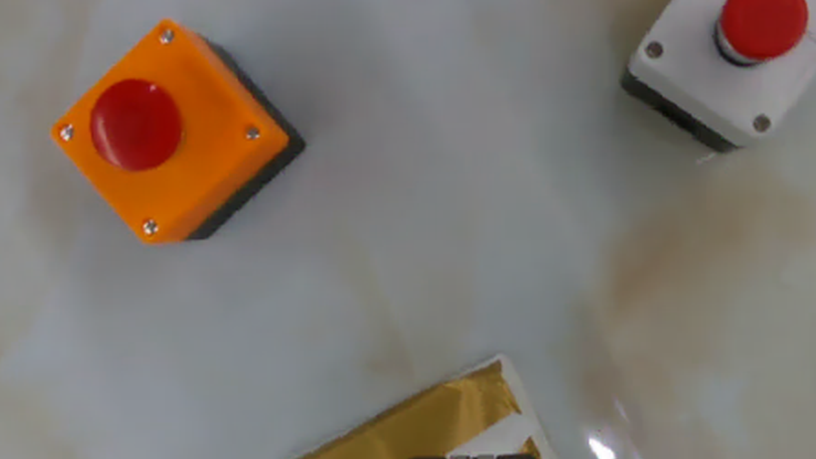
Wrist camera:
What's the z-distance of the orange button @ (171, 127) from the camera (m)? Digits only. 0.363
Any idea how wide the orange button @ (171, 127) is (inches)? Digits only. 1.5
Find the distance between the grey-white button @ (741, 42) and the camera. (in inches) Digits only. 13.5
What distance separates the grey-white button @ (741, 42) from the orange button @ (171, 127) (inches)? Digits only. 9.7
